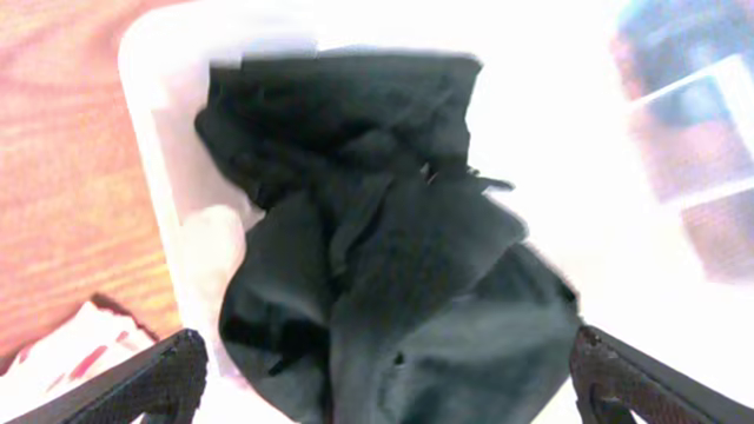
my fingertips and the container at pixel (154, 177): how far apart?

Around 11 in, I'd say.

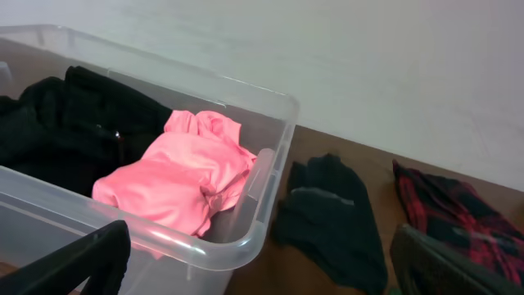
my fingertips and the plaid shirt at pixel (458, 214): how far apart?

Around 17 in, I'd say.

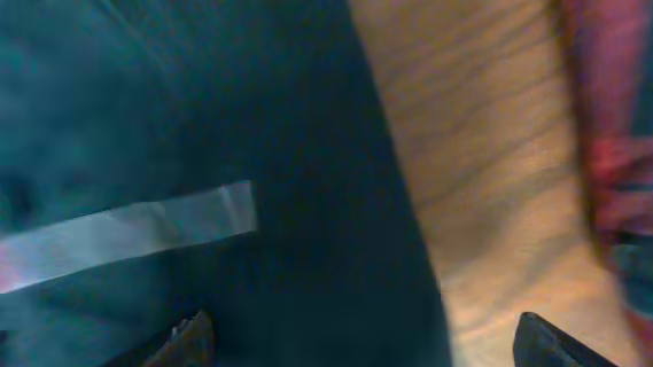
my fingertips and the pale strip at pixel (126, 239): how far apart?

Around 3 in, I'd say.

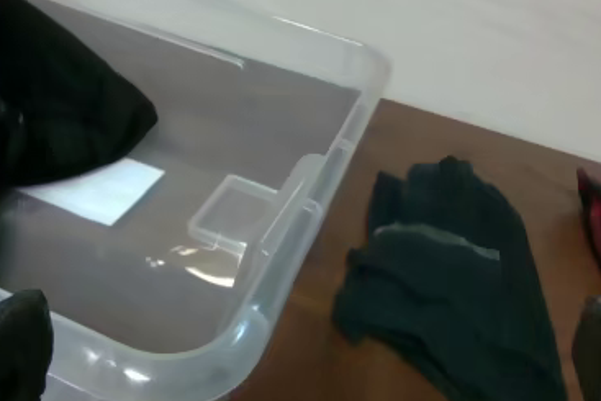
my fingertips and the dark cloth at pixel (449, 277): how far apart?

Around 10 in, I'd say.

